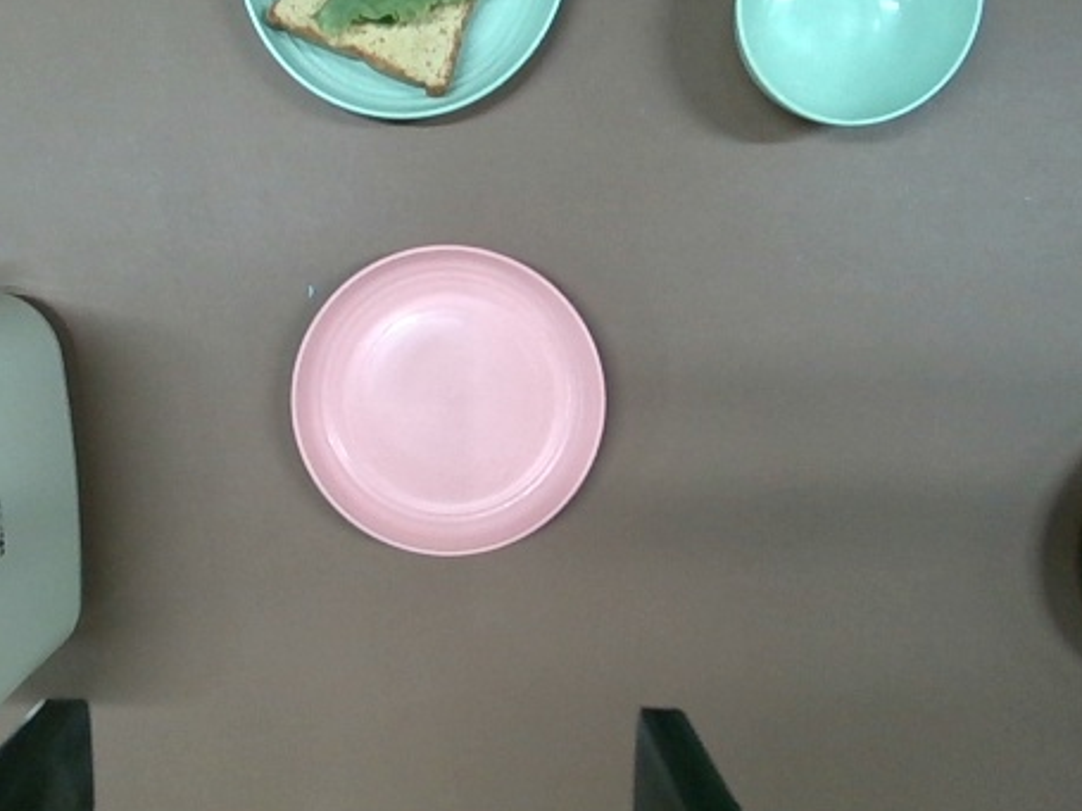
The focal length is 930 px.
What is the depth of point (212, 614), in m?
0.640
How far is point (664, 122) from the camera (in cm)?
57.4
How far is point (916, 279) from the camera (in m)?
0.581
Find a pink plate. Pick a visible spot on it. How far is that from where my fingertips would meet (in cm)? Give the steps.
Where the fingertips would meet: at (365, 758), depth ≈ 16.4 cm
Pink plate: at (450, 388), depth ≈ 60.7 cm
Forward = object depth - fingertip depth = 60.7 - 16.4 = 44.3 cm
Right of the fingertips ≈ 2.8 cm
Down from the fingertips ≈ -7.6 cm
Straight-line distance = √(forward² + right² + down²) = √(44.3² + 2.8² + (-7.6)²) = 45.0 cm
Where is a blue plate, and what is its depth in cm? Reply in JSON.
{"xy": [519, 5], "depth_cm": 55.8}
